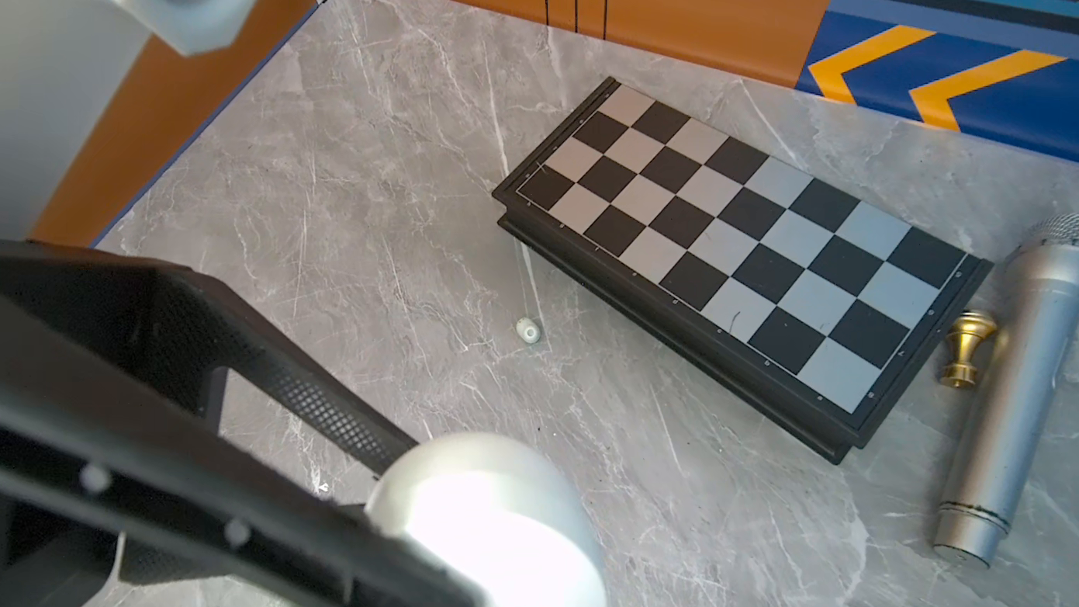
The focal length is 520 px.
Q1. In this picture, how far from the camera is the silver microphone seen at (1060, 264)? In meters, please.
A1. The depth is 0.33 meters.

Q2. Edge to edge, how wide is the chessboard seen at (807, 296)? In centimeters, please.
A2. About 16 centimeters.

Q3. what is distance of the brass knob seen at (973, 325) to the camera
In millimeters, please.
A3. That's 343 millimeters.

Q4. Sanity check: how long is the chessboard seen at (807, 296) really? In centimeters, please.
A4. Around 31 centimeters long.

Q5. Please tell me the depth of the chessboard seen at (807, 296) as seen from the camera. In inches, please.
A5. 14 inches or so.

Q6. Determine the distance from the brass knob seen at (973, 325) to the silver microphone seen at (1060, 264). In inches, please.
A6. About 2 inches, straight-line.

